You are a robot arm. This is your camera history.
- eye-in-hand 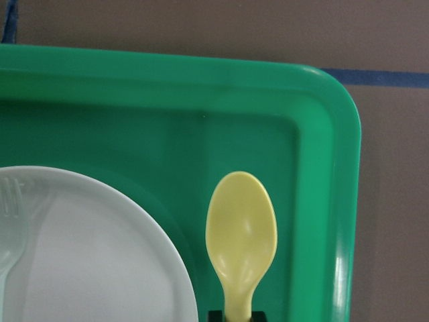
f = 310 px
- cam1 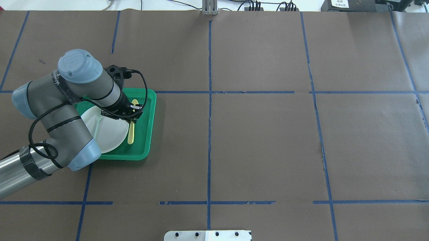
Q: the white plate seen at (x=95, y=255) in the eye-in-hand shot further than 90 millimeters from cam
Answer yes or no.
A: yes
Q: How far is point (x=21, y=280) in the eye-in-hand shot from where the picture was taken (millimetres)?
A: 186 millimeters
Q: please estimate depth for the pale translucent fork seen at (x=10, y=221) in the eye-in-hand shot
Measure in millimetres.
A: 182 millimeters
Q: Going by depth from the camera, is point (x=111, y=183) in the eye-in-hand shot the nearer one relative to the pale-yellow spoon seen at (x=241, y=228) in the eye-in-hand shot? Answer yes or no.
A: no
